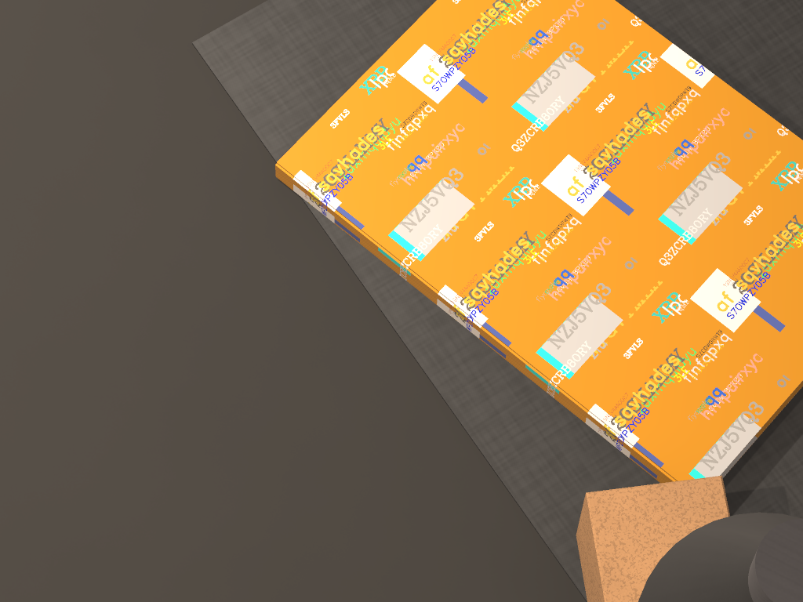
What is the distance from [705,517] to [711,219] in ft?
0.513

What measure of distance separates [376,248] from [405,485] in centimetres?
10.6

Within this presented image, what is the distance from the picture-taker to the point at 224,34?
1.252m

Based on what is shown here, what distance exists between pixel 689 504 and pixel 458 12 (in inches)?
10.42

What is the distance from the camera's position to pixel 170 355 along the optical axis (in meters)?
1.192

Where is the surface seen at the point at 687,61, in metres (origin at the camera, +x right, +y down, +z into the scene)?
(0.127, -0.106, 1.235)

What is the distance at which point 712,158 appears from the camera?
1217 mm

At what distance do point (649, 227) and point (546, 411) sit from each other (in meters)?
0.093

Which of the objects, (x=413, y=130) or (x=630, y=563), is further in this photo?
(x=413, y=130)

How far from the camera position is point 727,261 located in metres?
1.197

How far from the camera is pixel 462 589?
1.152 m

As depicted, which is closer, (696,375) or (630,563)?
(630,563)

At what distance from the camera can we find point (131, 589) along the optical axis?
1.150 metres

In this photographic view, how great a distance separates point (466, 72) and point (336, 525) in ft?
0.701

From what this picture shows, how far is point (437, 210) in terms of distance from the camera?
120.5cm

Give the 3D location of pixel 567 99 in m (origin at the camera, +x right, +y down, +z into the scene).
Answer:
(0.073, -0.088, 1.227)

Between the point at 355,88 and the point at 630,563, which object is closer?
the point at 630,563

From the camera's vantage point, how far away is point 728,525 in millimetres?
906

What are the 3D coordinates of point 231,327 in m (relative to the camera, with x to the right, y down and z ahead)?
(-0.073, 0.011, 1.197)

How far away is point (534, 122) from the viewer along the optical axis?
1.222 meters

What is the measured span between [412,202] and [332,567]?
0.539 feet
